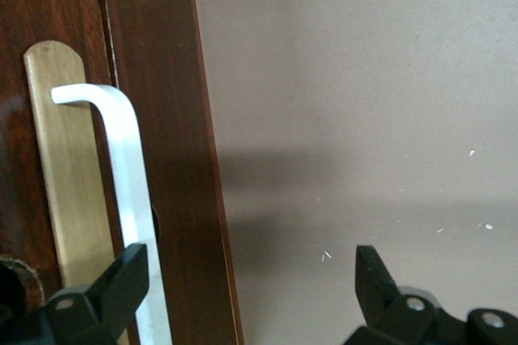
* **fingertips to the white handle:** 9.3 cm
